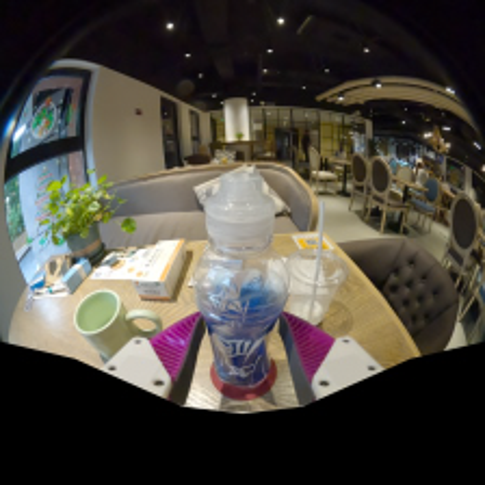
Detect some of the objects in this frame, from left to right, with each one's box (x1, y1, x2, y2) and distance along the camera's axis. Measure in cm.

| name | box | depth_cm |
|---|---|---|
| green ceramic mug | [74, 290, 162, 359] | 24.4 |
| gray sofa | [100, 162, 318, 249] | 137.7 |
| white cardboard box | [132, 240, 186, 301] | 32.2 |
| clear plastic cup | [286, 249, 349, 325] | 23.9 |
| wooden dining chair | [310, 147, 338, 195] | 338.7 |
| gray cushion | [312, 171, 338, 182] | 334.3 |
| wooden dining chair | [349, 154, 372, 214] | 222.2 |
| wooden dining chair | [366, 156, 409, 234] | 176.3 |

